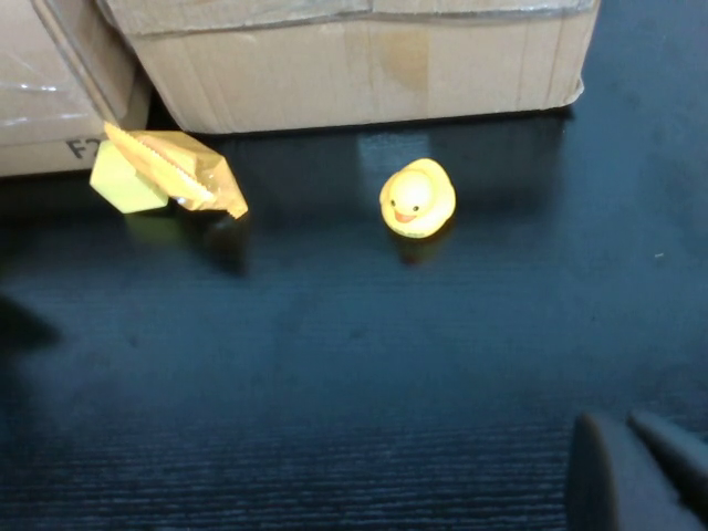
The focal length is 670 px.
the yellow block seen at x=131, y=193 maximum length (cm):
4.6
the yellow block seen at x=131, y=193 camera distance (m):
0.445
